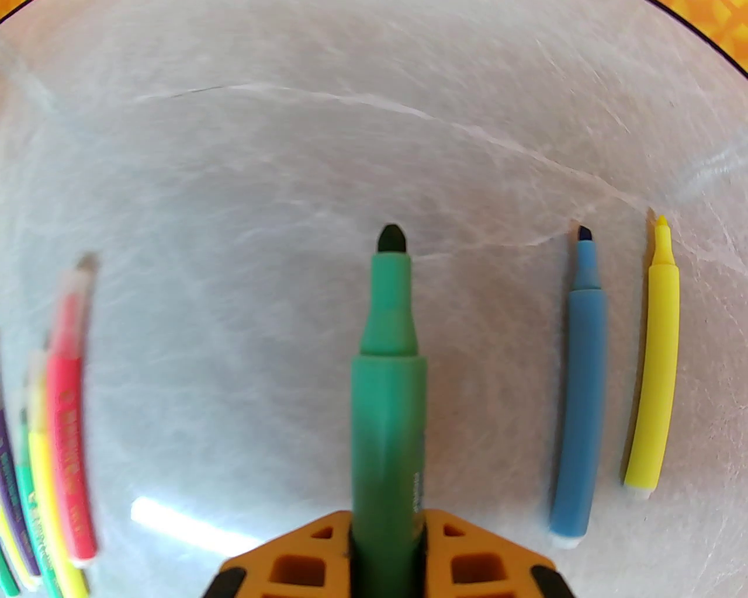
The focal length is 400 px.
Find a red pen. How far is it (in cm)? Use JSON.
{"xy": [66, 343], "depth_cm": 12.3}
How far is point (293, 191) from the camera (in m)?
0.14
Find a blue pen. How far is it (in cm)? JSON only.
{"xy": [588, 303], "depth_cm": 12.6}
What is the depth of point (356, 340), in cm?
13.3
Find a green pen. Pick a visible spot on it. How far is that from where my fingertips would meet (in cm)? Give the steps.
Where the fingertips would meet: at (385, 515), depth ~ 9.0 cm
Green pen: at (388, 381), depth ~ 7.1 cm
Forward = object depth - fingertip depth = 7.1 - 9.0 = -1.9 cm
Right of the fingertips ~ 0.0 cm
Down from the fingertips ~ -3.8 cm
Total distance = sqrt(forward**2 + right**2 + down**2) = sqrt((-1.9)**2 + 0.0**2 + (-3.8)**2) = 4.2 cm
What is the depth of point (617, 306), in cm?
13.9
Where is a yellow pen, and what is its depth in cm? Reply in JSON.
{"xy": [663, 314], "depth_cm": 12.8}
